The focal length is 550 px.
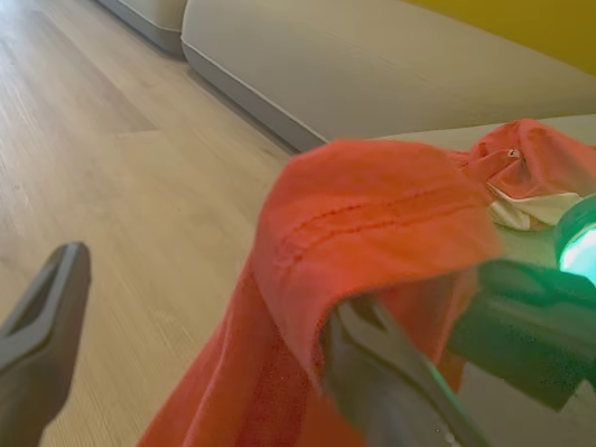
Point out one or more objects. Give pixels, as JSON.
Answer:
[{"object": "red cloth", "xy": [352, 231]}]

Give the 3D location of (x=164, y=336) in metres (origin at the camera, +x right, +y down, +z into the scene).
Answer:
(-0.211, 0.177, 0.844)

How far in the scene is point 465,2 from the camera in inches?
68.99

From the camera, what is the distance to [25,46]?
180.0cm

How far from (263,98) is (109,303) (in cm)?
82.6

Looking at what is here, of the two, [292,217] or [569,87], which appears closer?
[292,217]

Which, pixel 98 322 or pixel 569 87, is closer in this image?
pixel 98 322

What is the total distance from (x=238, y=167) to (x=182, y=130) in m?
0.239

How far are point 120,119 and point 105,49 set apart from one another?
61.5 cm

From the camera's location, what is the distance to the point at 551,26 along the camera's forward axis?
5.265 ft

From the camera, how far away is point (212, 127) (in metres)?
1.542

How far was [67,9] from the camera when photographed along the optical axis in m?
2.294

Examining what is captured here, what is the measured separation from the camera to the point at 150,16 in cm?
195.8

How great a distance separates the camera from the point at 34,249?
0.936 m

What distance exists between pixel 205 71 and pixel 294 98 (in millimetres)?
498

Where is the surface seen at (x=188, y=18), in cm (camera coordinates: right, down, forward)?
(-37.3, -69.9, 178.9)

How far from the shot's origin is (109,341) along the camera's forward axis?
0.808 m

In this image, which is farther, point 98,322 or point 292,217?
point 98,322
